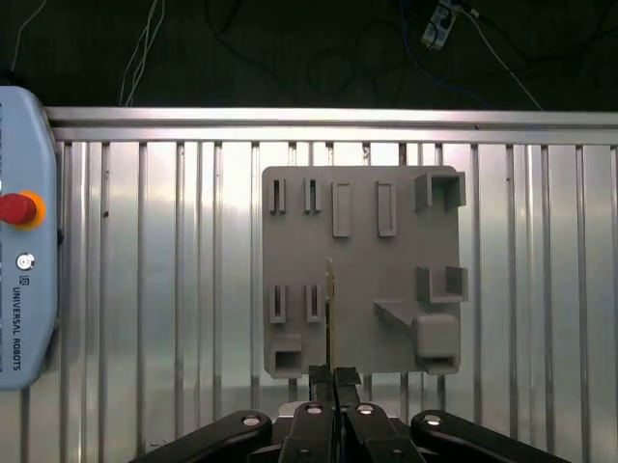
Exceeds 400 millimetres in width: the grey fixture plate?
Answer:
Nope.
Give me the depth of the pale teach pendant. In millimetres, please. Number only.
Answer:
365
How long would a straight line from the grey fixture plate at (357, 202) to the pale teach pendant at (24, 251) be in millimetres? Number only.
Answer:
332
